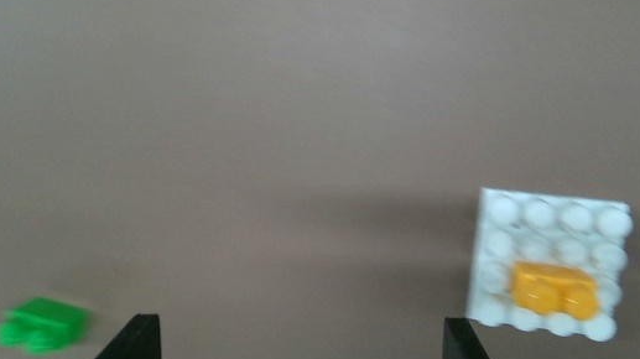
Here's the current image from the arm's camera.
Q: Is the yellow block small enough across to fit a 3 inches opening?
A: yes
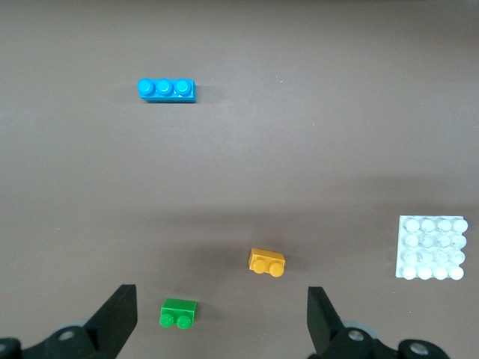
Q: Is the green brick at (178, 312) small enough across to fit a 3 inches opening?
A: yes
